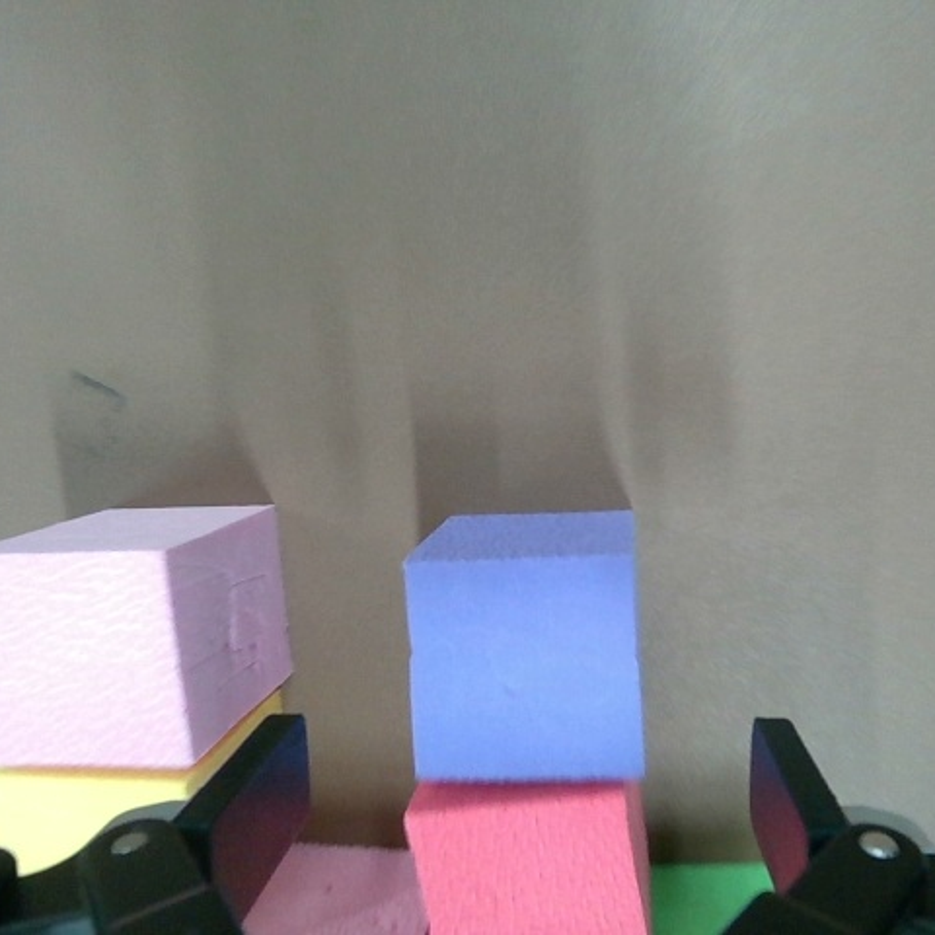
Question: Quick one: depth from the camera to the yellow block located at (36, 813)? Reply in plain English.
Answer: The distance from the camera to the yellow block located at (36, 813) is 20.0 centimetres.

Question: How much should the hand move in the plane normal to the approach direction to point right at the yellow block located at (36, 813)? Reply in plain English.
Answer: To line the gripper up with the yellow block located at (36, 813) in its own frame, it should move 13.4 centimetres left and 3.1 centimetres down.

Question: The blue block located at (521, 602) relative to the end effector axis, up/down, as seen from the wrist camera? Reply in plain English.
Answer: For the arm to point straight at the blue block located at (521, 602), its up/down shift in the gripper's own frame is 3.0 centimetres up.

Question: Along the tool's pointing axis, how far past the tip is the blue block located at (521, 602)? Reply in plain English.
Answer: Moving straight along its axis, the tool tip reaches the level of the blue block located at (521, 602) after 2.0 centimetres.

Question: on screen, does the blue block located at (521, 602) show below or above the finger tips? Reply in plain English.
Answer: In the camera image, the blue block located at (521, 602) is above the finger tips.

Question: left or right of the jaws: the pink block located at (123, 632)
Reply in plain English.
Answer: Relative to the end effector, the pink block located at (123, 632) falls on the left.

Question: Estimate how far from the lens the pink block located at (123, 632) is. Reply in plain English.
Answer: The camera sees the pink block located at (123, 632) at a depth of 19.4 centimetres.

